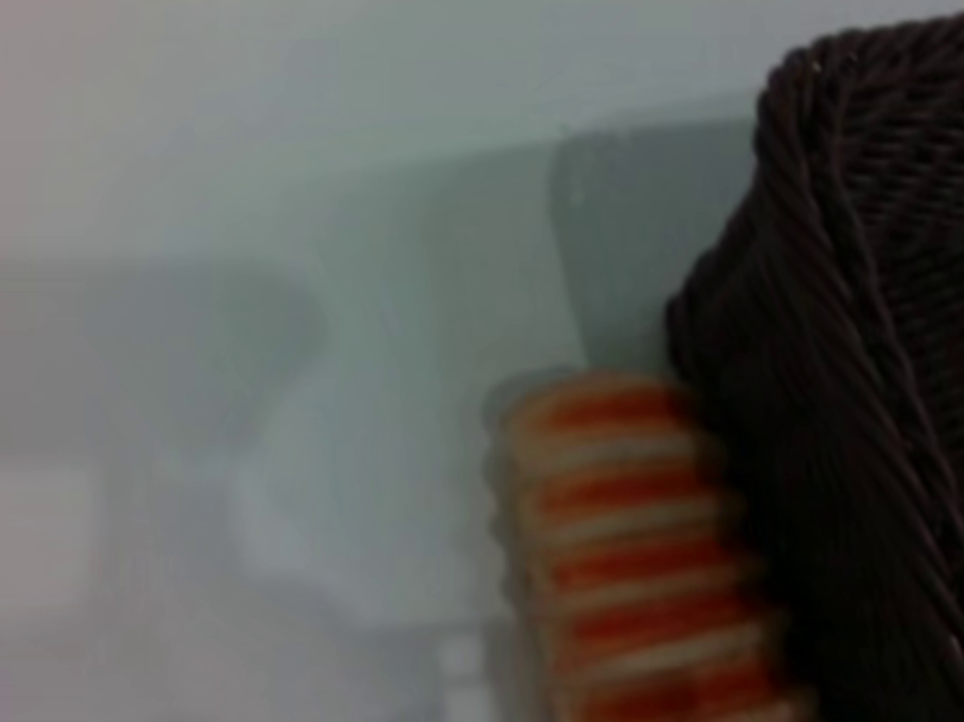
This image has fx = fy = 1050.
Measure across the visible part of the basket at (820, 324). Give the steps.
Real size: about 14.7 cm
Edge pixels: (817, 42), (817, 686)
Size in the image = 686 - 42 = 644 px
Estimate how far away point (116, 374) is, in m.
0.258
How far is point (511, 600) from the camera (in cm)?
26.0
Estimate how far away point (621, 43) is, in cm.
33.7
